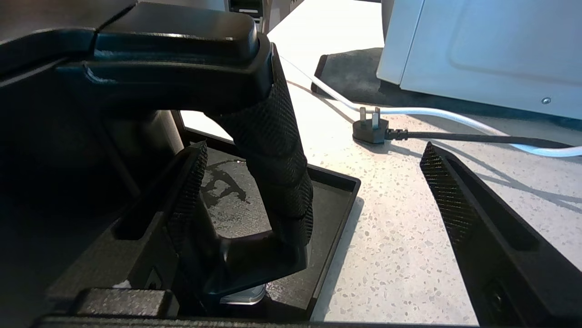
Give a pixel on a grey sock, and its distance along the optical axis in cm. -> No grey sock in view, so I can't say.
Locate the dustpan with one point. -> I'd need a view that shows the dustpan, and this one doesn't.
Compute the depth difference, the loose plug @ (370, 127) minus the surface at (196, 256). Answer in a sentence. -> Compared with the surface at (196, 256), the loose plug @ (370, 127) is farther from the lens by 18.9 cm.
